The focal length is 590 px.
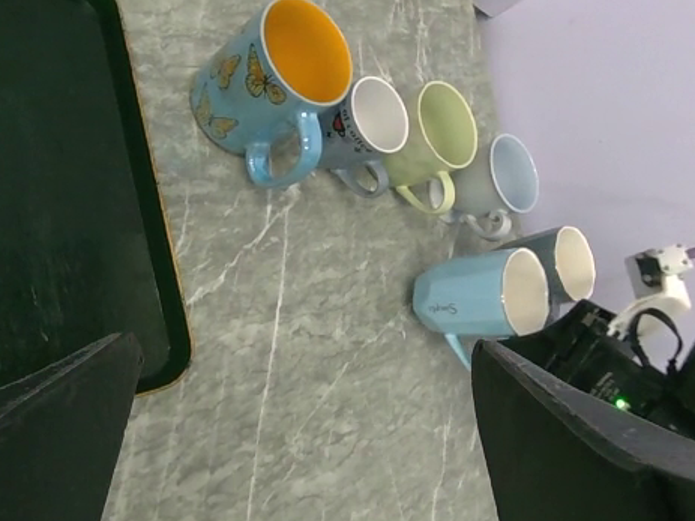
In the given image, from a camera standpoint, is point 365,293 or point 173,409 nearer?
point 173,409

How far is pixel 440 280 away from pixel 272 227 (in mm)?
171

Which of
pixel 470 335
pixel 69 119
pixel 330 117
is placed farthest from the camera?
pixel 470 335

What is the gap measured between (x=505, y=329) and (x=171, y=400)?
287mm

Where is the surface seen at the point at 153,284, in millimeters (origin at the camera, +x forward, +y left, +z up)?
(436, 146, -18)

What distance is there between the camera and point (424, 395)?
60.9 cm

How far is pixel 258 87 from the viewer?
0.425 meters

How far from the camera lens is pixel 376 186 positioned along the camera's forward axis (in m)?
0.532

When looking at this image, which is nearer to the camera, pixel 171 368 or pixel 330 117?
pixel 171 368

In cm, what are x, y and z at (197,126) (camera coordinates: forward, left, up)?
(49.3, 12.6, 11.2)

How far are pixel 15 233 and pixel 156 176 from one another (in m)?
0.105

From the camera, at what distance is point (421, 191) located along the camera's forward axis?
0.647 metres

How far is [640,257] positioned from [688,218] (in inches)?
11.37

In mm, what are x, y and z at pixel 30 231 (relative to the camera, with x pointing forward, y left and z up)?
(387, 214, 19)

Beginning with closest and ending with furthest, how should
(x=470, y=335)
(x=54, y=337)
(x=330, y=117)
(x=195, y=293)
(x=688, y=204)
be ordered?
(x=54, y=337) < (x=195, y=293) < (x=330, y=117) < (x=470, y=335) < (x=688, y=204)

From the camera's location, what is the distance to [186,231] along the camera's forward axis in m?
0.468

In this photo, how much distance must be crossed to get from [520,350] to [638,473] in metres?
0.457

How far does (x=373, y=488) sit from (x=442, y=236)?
28.9 centimetres

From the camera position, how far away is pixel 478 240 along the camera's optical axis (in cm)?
72.2

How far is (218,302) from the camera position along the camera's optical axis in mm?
474

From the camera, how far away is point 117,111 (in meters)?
0.446

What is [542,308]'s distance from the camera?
1.816 ft
